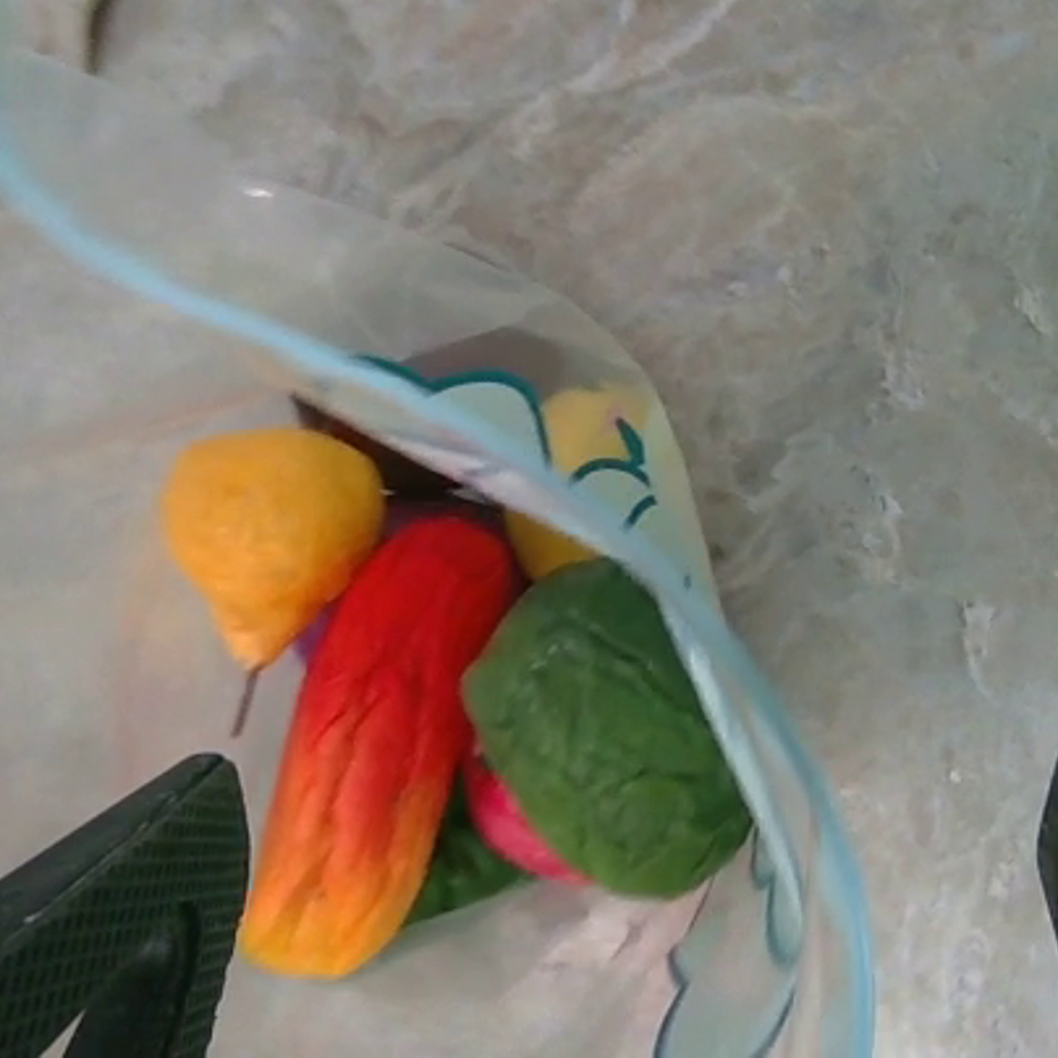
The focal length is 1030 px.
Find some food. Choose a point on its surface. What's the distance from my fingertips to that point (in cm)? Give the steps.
Where the fingertips would meet: pixel (642, 805), depth ≈ 9.5 cm
Food: pixel (391, 690), depth ≈ 24.7 cm
Ahead = object depth − fingertip depth = 24.7 − 9.5 = 15.2 cm
Right of the fingertips ≈ -5.7 cm
Down from the fingertips ≈ 2.8 cm
Straight-line distance = √(ahead² + right² + down²) = √(15.2² + (-5.7)² + 2.8²) = 16.5 cm
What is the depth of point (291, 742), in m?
0.257
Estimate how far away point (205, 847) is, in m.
0.087
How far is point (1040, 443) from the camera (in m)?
0.280
